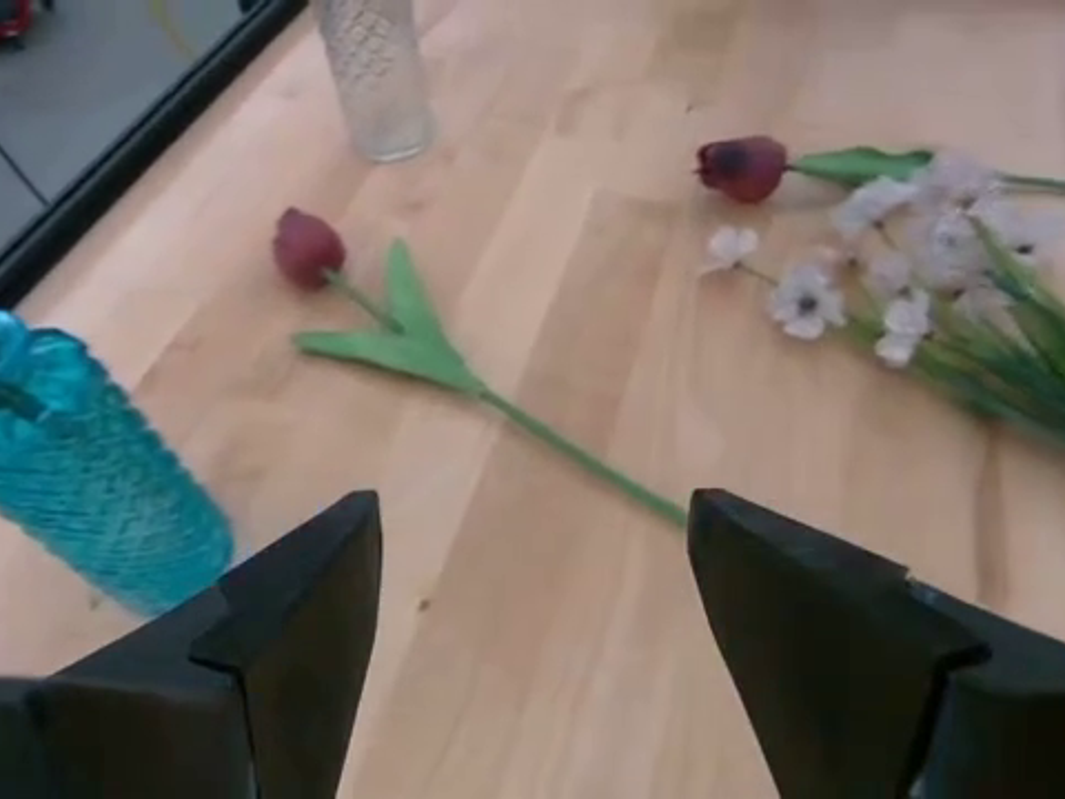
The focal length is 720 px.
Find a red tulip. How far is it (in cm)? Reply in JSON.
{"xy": [742, 165], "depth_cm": 36.8}
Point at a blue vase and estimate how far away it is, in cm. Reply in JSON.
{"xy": [76, 473], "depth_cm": 22.1}
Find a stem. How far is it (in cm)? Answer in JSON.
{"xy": [544, 433], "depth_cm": 31.4}
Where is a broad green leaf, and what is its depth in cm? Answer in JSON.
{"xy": [855, 165], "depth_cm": 36.6}
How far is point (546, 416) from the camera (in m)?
0.322
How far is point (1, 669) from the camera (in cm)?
28.0
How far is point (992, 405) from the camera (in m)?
0.286
